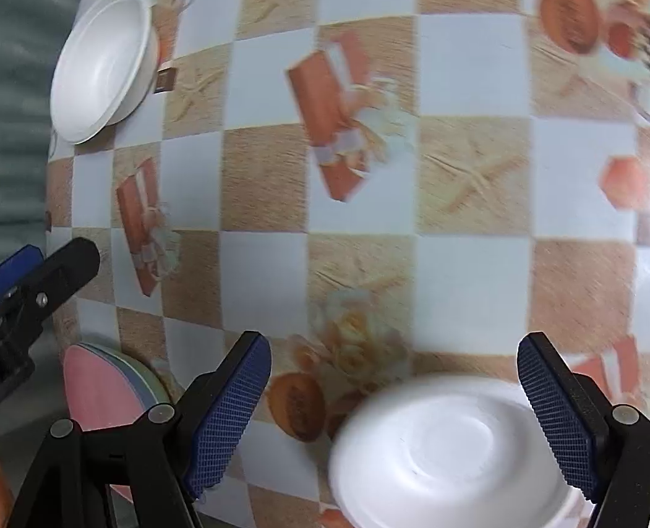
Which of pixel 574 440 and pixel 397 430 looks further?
pixel 397 430

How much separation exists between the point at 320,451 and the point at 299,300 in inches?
4.11

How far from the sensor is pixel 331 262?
0.223 meters

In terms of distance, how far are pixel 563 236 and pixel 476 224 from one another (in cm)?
4.9

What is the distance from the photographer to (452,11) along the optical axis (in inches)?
7.00

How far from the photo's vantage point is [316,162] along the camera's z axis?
0.721 ft

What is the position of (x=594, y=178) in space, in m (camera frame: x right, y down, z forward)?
(0.142, -0.044, 0.164)

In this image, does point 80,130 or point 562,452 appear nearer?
point 562,452

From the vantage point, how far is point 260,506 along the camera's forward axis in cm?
26.8

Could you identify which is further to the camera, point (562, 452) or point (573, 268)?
point (573, 268)

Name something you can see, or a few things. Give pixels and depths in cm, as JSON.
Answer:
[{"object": "white plate", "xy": [452, 468], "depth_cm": 20.2}, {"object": "white bowl", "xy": [102, 63], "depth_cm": 26.2}]

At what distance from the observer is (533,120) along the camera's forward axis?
0.172 meters

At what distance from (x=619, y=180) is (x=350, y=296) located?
16.7 cm

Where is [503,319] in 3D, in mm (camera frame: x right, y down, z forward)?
(96, 32, 191)

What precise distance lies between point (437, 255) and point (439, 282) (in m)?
0.015

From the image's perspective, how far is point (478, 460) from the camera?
0.640 feet

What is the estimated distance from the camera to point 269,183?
0.232 metres

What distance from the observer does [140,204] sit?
26.8 cm
